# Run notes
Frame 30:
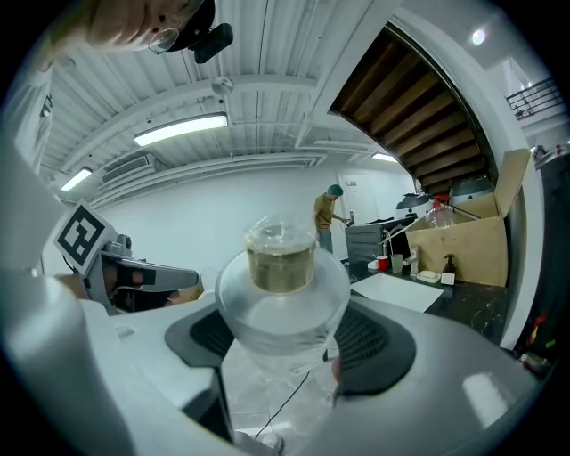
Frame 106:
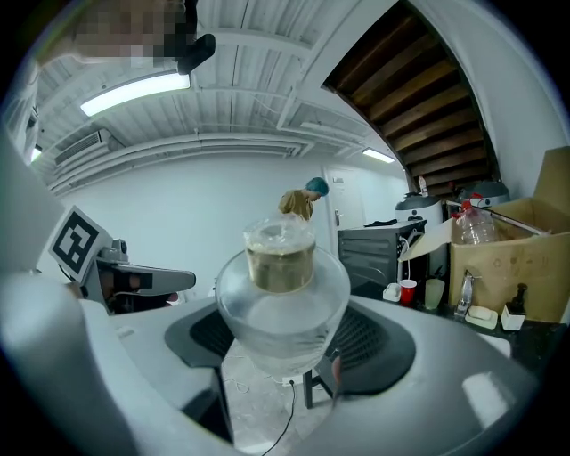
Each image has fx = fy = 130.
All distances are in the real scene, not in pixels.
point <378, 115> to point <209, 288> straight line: 330 centimetres.
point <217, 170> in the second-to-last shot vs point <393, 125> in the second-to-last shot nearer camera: Point <393, 125> in the second-to-last shot.
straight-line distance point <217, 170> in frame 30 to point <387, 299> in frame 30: 294 centimetres.
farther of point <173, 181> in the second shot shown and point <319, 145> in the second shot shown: Point <319, 145> in the second shot shown.
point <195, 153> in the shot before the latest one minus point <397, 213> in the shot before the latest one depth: 54 centimetres.
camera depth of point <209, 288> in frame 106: 182 centimetres.
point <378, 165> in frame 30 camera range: 333 centimetres.
